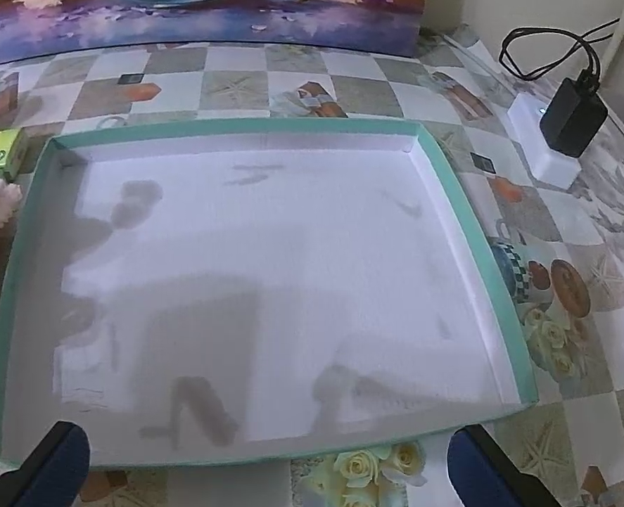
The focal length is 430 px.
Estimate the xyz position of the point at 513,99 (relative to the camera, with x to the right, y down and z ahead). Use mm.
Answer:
(247, -190, 462)

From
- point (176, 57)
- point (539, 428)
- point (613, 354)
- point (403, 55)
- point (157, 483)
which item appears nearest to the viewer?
point (157, 483)

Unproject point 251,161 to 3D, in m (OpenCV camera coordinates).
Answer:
(-0.044, -0.069, 0.313)

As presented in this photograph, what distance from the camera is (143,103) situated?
348mm

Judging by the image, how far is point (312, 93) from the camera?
0.38m

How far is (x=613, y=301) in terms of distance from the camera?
0.984ft

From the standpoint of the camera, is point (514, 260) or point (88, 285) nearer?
point (88, 285)

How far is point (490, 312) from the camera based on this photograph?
256mm

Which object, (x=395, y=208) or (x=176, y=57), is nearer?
(x=395, y=208)

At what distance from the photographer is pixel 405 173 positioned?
33.1 centimetres

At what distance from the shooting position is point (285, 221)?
284 millimetres

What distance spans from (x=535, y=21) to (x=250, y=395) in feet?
2.04

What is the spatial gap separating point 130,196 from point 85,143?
0.197ft

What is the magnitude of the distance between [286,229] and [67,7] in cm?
37.7

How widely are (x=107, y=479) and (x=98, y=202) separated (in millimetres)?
185

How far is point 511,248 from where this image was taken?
0.31 meters

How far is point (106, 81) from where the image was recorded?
1.200 ft

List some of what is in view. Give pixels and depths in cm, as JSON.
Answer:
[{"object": "charger", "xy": [570, 124], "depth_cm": 33.3}, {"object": "shallow teal-rimmed white tray", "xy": [327, 284], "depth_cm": 25.9}]
